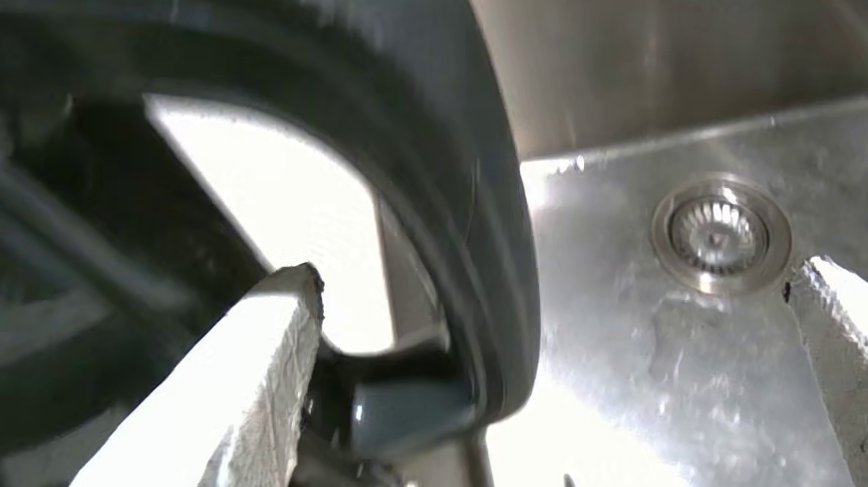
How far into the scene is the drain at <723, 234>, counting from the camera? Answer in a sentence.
That's 54.9 centimeters.

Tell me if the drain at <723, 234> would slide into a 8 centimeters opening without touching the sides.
No.

